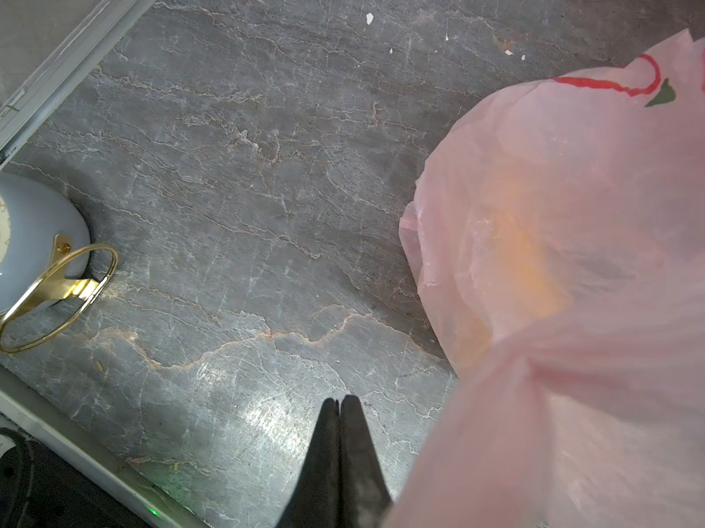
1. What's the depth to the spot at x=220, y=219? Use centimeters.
Roughly 22.7 cm.
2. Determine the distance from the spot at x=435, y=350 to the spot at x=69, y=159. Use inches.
Roughly 12.5 in.
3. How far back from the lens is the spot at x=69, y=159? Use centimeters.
Roughly 21.7 cm.
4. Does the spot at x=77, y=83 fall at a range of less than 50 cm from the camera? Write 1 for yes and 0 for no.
1
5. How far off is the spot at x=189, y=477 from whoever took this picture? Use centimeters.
Roughly 20.7 cm.
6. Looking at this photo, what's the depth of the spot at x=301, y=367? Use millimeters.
Roughly 224 mm.
